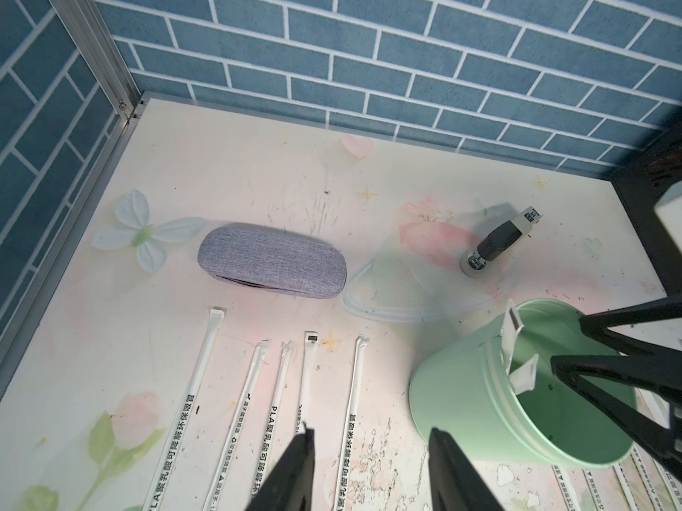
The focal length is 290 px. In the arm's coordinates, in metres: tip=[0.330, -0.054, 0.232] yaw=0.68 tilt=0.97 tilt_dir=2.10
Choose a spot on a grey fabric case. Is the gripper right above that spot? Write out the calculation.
Grey fabric case: pixel (256, 256)
Spot straight below the gripper: (323, 435)
Error right in the image ≈ -0.087 m
Error up in the image ≈ 0.161 m
Image right, in the arm's axes = (cos(yaw), sin(yaw)) = (cos(0.68), sin(0.68)) = (0.778, 0.629)
Image up, in the arm's axes = (-sin(yaw), cos(yaw)) = (-0.629, 0.778)
Move = error right × image right + error up × image up = -0.087 × (0.778, 0.629) + 0.161 × (-0.629, 0.778) = (-0.169, 0.071) m
Target = tip + move = (0.330, -0.054) + (-0.169, 0.071) = (0.161, 0.017) m
Length of the move = √((-0.169)² + 0.071²) = 0.183 m
Lined up (within 0.02 m)? 0.183 ≥ 0.02, so no
